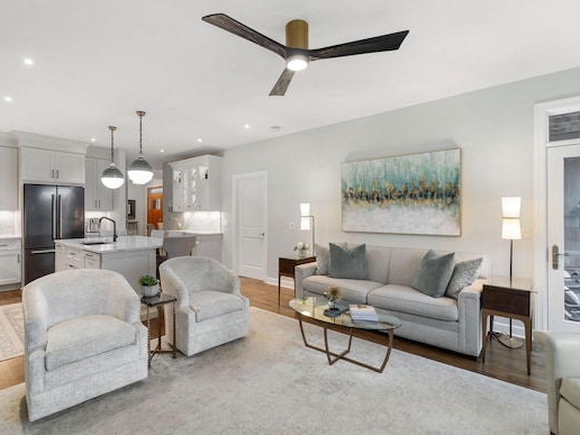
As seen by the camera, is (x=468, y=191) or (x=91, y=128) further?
(x=91, y=128)

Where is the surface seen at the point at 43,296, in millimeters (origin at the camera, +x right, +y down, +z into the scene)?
(-1897, 603, 2339)

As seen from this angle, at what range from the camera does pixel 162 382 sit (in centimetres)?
246

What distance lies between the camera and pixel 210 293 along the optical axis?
3.27 meters

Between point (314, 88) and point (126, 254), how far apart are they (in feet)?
10.1

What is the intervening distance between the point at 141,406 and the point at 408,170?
3.83 metres

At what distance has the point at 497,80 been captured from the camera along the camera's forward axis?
3.54 metres

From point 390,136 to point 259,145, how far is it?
259cm

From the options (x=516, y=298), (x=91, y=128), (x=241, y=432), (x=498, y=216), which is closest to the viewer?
(x=241, y=432)

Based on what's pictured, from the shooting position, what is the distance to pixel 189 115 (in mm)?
4466

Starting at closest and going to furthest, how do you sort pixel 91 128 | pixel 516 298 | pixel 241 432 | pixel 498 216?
pixel 241 432
pixel 516 298
pixel 498 216
pixel 91 128

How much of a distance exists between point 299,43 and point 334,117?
8.27 feet

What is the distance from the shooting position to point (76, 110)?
4.13m

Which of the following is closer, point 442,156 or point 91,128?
point 442,156

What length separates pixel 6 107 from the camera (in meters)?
3.95

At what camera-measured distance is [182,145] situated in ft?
21.3

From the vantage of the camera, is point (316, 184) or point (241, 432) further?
point (316, 184)

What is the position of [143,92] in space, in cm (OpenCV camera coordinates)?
(-171, -145, 358)

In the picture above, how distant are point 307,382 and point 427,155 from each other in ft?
9.98

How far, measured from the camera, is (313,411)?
2194 millimetres

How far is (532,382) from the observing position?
271 cm

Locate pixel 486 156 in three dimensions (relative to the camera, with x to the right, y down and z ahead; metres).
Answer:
(2.20, -0.69, 3.80)

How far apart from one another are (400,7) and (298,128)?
3189 millimetres
